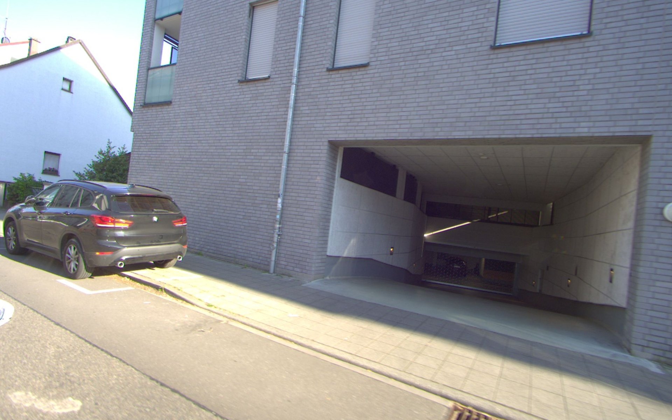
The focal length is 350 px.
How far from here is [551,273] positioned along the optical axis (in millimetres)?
14632

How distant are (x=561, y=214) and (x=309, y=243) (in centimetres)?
1166

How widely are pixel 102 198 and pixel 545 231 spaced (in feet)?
57.3

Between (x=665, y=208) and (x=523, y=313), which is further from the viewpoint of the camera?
(x=523, y=313)

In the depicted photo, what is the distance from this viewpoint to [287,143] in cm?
790

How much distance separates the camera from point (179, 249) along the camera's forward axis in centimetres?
645

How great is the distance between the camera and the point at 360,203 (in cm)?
915

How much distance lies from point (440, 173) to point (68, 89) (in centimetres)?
2648

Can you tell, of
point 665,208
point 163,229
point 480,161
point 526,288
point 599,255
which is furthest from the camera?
point 526,288

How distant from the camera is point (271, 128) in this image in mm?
8315

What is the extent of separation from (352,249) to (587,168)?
6.39 meters

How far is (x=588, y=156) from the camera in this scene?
7.68 metres

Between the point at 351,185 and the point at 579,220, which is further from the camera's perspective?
the point at 579,220

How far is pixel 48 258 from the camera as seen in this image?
7190 millimetres

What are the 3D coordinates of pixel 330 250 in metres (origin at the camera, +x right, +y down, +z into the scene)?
(-0.16, 0.68, 8.03)

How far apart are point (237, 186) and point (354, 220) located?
309cm

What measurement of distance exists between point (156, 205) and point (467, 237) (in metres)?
17.3

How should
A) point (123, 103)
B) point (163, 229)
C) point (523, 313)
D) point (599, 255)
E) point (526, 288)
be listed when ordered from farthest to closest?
1. point (123, 103)
2. point (526, 288)
3. point (599, 255)
4. point (523, 313)
5. point (163, 229)

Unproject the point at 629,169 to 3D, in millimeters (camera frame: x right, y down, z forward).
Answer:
(5030, -818, 5945)

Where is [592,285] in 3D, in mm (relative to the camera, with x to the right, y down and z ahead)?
(6113, 1513, 8274)

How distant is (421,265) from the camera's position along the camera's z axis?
67.7 ft

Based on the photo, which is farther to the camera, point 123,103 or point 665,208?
point 123,103

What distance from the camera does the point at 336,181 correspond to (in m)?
8.06
